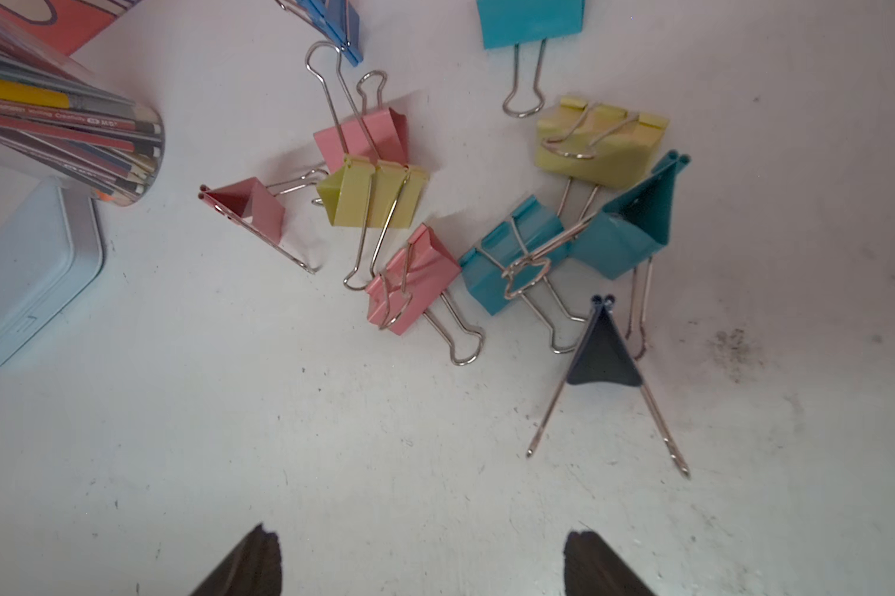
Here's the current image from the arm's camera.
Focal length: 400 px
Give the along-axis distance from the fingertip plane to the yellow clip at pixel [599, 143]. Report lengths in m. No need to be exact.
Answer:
Approximately 0.13 m
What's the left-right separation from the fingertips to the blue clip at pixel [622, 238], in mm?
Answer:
Right 71 mm
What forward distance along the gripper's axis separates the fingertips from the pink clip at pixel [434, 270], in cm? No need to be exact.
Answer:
Approximately 13 cm
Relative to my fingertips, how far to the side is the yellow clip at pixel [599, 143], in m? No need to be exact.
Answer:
Right 0.07 m
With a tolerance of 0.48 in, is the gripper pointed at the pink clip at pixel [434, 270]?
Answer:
Nope
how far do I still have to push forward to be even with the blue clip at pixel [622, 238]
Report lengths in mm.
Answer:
Approximately 86 mm
